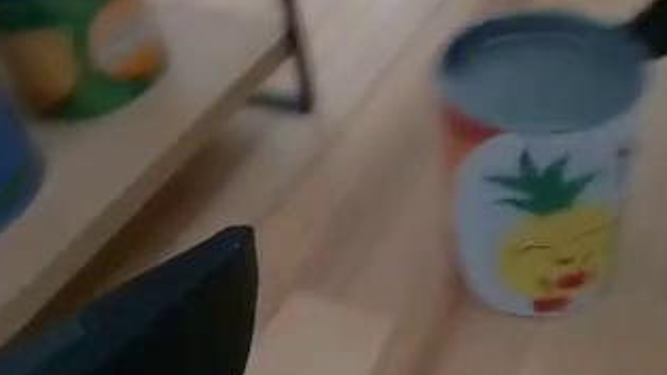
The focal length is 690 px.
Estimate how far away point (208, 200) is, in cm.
29.6
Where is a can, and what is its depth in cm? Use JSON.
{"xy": [538, 68], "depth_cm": 20.8}
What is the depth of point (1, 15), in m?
0.237
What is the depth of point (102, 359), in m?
0.063
